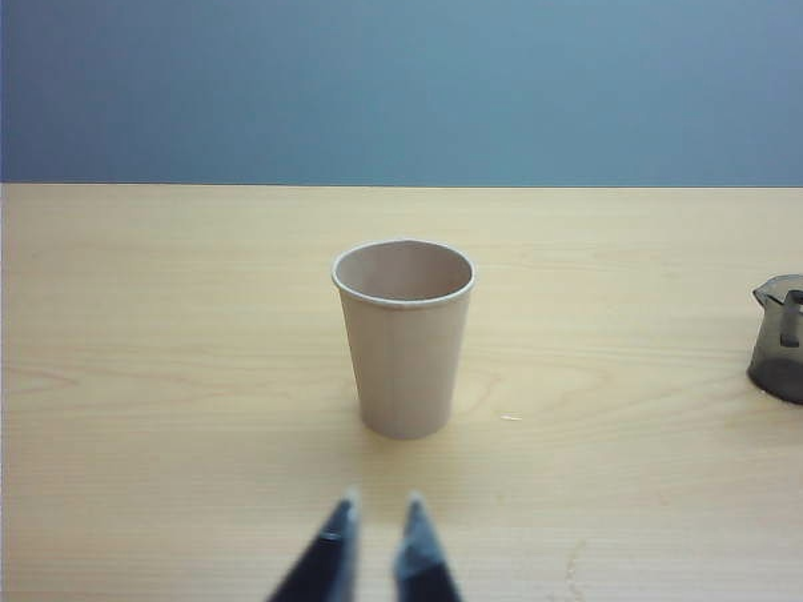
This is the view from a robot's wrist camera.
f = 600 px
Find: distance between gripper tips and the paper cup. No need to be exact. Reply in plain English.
From the fingertips, the distance to the paper cup comes to 20 centimetres.
